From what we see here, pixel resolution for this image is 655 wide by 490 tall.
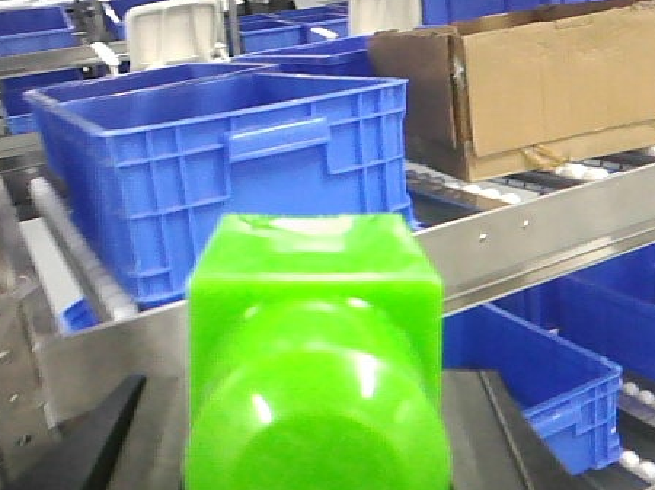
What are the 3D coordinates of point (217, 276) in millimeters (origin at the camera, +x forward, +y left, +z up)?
(91, 14, -4)

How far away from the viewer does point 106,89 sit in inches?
56.16

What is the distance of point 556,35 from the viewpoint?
962mm

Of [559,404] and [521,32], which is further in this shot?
[559,404]

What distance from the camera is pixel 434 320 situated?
9.3cm

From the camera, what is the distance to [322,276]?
0.09 m

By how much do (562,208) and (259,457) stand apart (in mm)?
797

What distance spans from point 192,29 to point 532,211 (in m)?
2.60

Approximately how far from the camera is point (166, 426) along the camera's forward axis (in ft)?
0.34

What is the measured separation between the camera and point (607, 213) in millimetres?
857

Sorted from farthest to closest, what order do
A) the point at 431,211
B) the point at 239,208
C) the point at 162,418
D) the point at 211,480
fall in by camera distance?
the point at 431,211 → the point at 239,208 → the point at 162,418 → the point at 211,480

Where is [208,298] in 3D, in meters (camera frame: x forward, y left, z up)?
(0.090, 0.015, -0.007)

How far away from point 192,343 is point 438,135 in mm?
986

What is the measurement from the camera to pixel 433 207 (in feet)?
3.19

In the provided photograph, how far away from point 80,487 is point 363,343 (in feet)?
0.12

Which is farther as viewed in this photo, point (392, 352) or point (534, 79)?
point (534, 79)

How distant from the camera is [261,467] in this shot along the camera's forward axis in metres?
0.08
